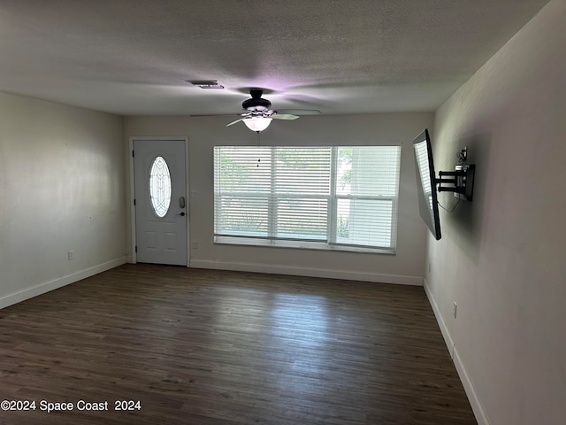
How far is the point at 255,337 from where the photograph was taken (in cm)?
331

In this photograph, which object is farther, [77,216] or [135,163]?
[135,163]

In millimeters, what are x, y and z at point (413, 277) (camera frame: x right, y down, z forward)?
(1826, 910, 4949)

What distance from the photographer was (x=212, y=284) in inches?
191

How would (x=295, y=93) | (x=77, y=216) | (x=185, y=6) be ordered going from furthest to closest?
(x=77, y=216), (x=295, y=93), (x=185, y=6)

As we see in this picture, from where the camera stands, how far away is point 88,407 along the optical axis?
2.33 metres

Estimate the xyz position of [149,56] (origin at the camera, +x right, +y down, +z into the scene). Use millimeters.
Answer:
(-910, -1067, 2418)

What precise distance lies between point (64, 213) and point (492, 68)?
16.2ft

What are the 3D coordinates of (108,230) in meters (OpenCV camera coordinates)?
(-2.70, 0.28, 5.47)

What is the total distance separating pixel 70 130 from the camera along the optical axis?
4.66m

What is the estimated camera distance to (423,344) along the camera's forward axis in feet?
10.6

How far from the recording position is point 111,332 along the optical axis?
3.38m

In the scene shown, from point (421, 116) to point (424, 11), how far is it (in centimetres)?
328

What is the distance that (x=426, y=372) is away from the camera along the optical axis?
109 inches

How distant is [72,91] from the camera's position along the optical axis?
12.1 ft

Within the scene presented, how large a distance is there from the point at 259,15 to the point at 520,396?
86.9 inches

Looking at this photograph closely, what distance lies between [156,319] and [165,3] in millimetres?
3035

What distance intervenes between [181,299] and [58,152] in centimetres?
246

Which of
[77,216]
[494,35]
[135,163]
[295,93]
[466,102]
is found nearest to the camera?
[494,35]

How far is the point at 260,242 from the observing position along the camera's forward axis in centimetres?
546

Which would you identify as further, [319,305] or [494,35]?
[319,305]

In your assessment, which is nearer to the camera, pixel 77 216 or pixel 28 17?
pixel 28 17

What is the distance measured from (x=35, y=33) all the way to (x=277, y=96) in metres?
2.21
